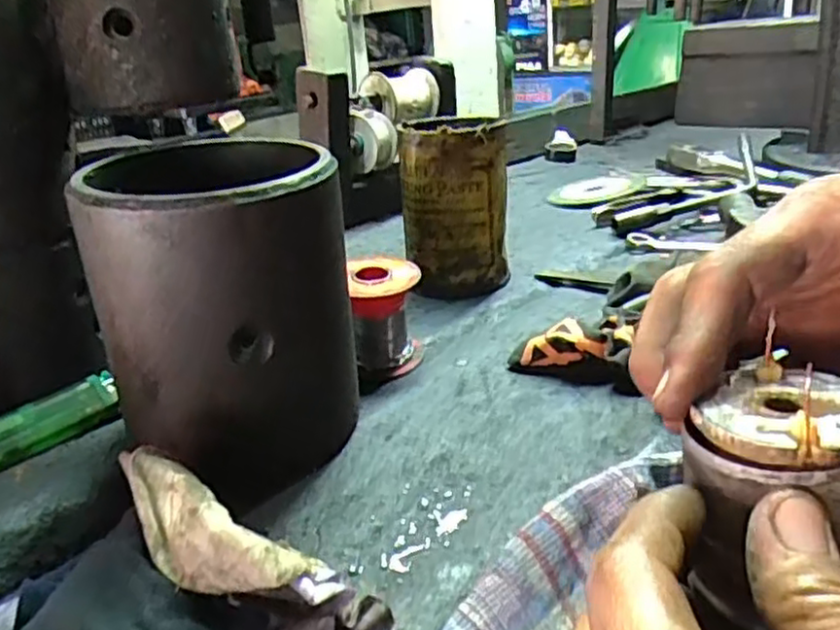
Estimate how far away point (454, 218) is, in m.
0.473
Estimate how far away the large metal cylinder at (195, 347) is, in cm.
32.7
